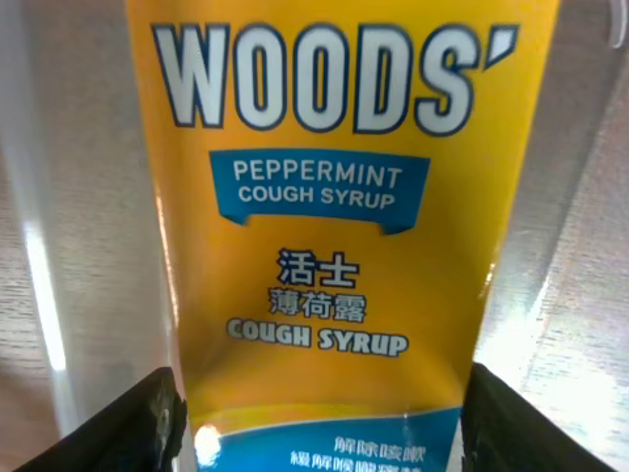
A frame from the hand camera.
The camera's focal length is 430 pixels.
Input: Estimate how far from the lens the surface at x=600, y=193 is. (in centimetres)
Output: 14.6
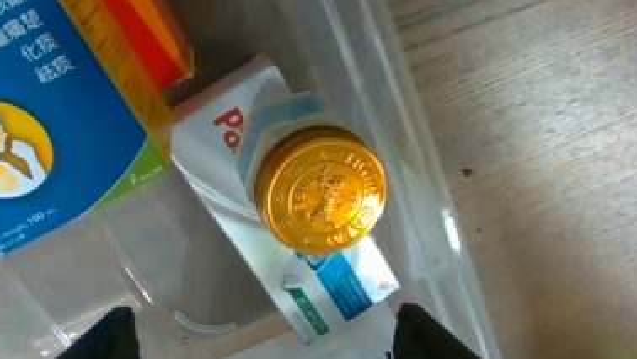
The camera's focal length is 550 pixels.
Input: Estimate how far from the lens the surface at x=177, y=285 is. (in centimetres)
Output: 26.0
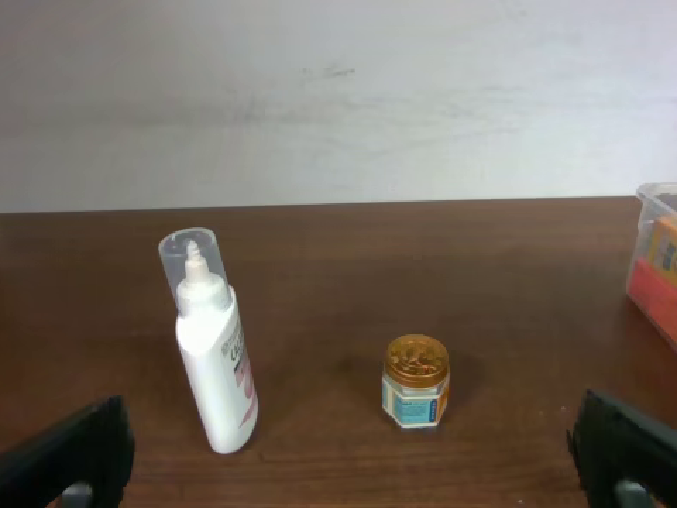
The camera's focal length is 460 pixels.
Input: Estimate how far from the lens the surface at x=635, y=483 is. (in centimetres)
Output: 7.5
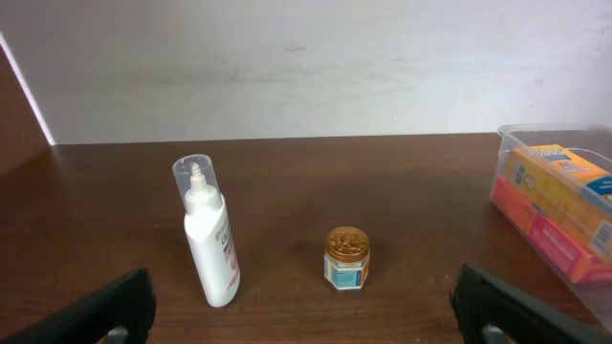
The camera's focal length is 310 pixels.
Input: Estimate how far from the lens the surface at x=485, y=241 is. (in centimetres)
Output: 35.2
